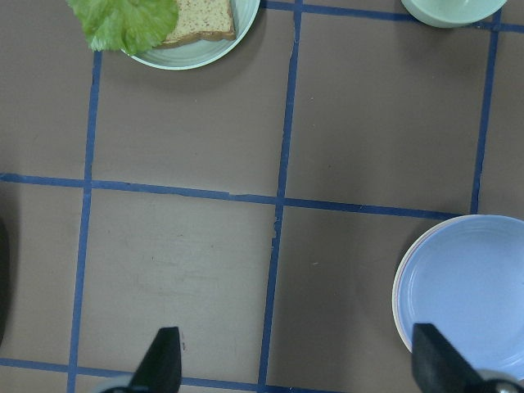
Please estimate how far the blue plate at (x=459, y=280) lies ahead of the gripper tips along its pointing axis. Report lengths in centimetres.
30.7

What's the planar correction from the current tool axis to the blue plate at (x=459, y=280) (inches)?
right 9.0 / down 3.2

